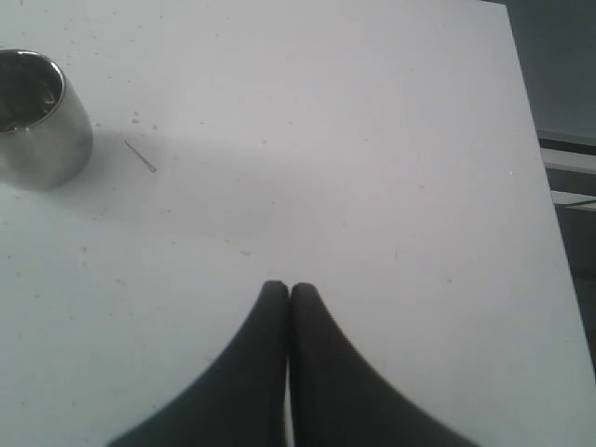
The spot at [206, 272] is it farther from camera than the desk at [372, 140]? Answer: no
Which of these is closer to the viewer: the spot at [429, 68] or the spot at [100, 83]? Answer: the spot at [100, 83]
The spot at [440, 376] is it farther from camera than the spot at [393, 144]? Answer: no
Estimate the true distance between the spot at [484, 157] and the spot at [393, 144]. (Unit: cm) A rough figure will do. Answer: 8 cm
